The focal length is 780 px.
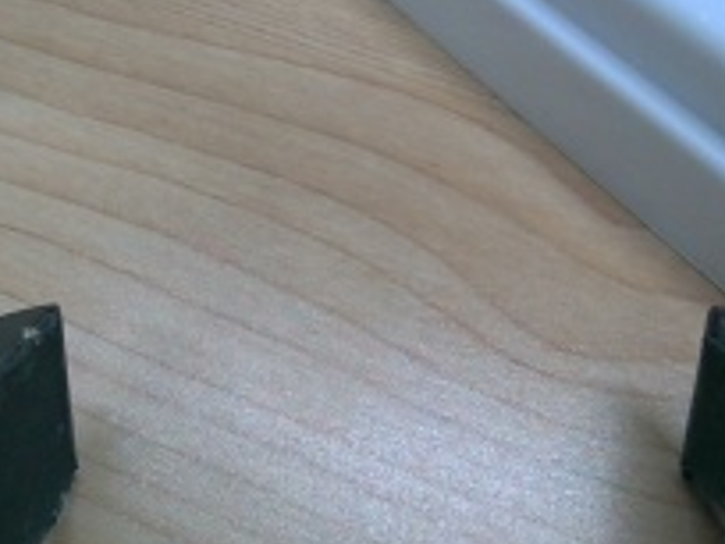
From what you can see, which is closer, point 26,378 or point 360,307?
point 26,378

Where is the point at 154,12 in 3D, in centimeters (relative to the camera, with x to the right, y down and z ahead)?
(-3.9, -4.9, 14.5)

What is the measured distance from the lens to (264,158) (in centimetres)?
12.9

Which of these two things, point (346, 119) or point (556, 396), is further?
point (346, 119)

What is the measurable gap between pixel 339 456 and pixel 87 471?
34mm

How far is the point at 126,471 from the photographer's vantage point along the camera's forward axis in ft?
0.335

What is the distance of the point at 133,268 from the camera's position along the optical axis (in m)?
0.118

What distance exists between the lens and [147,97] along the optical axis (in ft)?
0.441

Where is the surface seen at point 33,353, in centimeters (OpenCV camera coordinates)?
(-3.4, 0.8, 7.7)

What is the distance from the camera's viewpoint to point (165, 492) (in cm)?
10.1

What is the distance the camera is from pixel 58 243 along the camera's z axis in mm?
119

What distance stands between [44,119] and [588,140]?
91mm

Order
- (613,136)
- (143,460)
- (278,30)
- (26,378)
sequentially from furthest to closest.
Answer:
(278,30), (613,136), (143,460), (26,378)

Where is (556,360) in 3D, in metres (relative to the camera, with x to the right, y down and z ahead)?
(0.028, 0.013, 0.115)

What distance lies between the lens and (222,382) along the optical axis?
10.9 cm

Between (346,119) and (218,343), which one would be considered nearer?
(218,343)

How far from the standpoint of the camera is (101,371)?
0.109 metres

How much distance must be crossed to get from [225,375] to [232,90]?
54mm

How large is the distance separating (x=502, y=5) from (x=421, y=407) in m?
0.066

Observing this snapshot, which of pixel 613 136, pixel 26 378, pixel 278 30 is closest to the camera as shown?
pixel 26 378

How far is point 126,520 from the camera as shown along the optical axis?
0.099 metres

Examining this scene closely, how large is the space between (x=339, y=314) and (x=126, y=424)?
0.035 metres

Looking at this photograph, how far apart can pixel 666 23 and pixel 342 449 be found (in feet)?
0.245
